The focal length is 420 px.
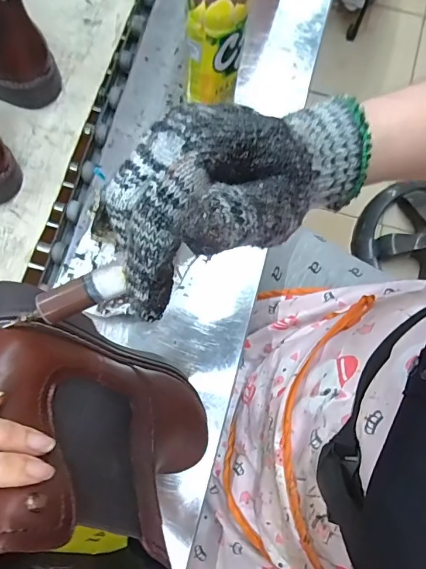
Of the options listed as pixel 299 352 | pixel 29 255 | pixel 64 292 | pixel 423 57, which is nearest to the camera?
pixel 64 292

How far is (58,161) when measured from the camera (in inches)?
22.43

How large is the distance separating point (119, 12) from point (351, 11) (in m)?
1.117

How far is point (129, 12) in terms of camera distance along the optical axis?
25.66 inches

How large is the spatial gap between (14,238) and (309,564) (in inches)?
19.12

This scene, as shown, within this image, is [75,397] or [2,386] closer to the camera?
[2,386]

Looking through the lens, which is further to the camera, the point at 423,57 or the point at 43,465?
the point at 423,57

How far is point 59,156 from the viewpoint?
572 millimetres

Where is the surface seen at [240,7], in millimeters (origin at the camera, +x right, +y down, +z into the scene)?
(24, -244, 423)

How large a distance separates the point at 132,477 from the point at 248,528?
25.1cm

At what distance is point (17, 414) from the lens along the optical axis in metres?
0.201

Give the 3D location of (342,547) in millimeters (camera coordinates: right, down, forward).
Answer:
(102, 209, 310)

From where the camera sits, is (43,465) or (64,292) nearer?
(43,465)

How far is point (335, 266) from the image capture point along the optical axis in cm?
53.6

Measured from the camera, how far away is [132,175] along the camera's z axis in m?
0.218

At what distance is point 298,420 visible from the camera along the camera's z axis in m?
0.363

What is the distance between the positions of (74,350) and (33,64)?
42.7 cm

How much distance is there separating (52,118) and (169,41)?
7.21 inches

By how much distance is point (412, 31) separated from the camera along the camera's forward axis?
1.542m

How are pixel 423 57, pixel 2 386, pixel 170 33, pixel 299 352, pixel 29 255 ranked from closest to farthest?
pixel 2 386 < pixel 299 352 < pixel 29 255 < pixel 170 33 < pixel 423 57

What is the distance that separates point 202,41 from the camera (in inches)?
17.67

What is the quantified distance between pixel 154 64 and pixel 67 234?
0.245m

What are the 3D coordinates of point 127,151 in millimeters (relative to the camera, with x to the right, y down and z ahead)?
(-106, -160, 549)
